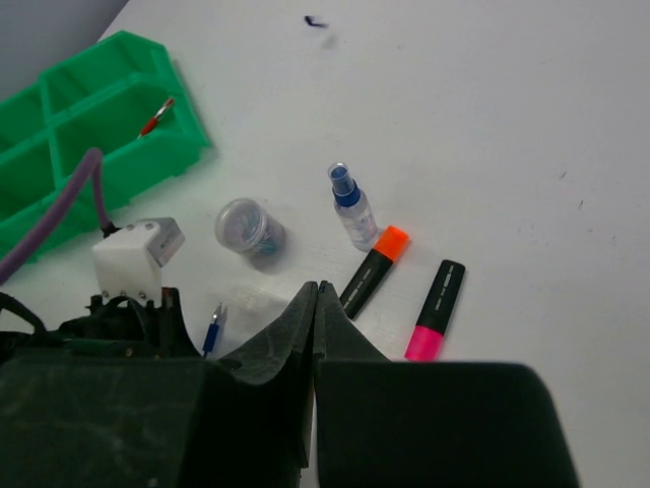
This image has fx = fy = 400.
Comparing how far point (168,159) and point (315,262) are from the camera, the farther is point (168,159).
From the lens, point (99,137) is about 21.9 inches away.
The camera is separated from point (544,205) by 15.8 inches.
In this image, the depth of point (277,332) is roughly 3.7 inches.
Looking through the camera, point (89,265) is about 20.4 inches away.
The distance between the lens and point (206,143) is 20.4 inches.
